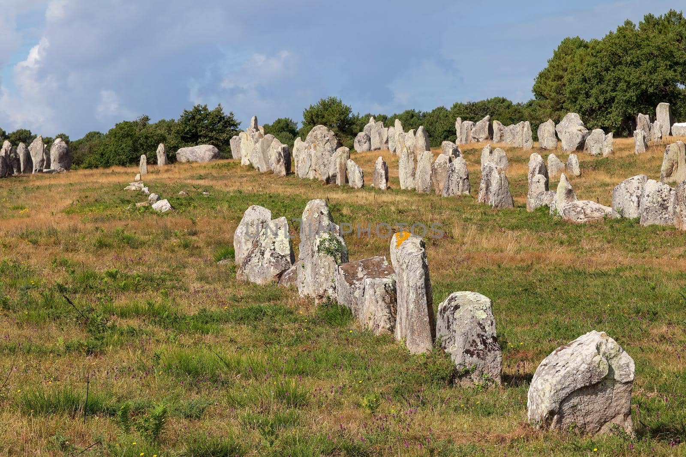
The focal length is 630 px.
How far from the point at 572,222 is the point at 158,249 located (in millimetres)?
14799

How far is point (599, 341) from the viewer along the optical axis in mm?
6559

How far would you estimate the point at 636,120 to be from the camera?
2237 inches

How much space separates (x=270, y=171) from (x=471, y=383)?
39.3 metres

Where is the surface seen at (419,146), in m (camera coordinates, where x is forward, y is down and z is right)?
(49.62, -6.45, 6.06)

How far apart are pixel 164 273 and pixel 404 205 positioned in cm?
1410

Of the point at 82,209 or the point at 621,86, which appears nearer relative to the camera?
the point at 82,209

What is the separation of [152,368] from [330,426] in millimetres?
3094

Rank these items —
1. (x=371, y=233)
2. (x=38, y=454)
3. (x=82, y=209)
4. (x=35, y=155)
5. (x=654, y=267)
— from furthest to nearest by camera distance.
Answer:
(x=35, y=155) → (x=82, y=209) → (x=371, y=233) → (x=654, y=267) → (x=38, y=454)

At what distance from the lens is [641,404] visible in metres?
7.43

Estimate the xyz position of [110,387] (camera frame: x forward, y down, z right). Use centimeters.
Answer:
(764, 194, -282)

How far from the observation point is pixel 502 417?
7.12 m

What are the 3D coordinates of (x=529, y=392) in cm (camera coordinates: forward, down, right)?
(696, 182, 206)

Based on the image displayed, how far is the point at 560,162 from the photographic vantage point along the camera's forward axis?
127 ft

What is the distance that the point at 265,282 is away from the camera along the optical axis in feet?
51.9

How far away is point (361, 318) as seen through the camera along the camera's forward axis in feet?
38.5

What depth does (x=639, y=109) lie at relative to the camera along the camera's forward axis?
55188 mm

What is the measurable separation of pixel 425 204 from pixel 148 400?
22.1 m

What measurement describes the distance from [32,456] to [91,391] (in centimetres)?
156

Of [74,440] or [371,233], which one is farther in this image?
[371,233]

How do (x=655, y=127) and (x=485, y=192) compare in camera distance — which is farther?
(x=655, y=127)

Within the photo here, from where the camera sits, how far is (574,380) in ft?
21.4

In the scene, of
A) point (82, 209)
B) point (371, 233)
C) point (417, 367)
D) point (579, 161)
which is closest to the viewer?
point (417, 367)
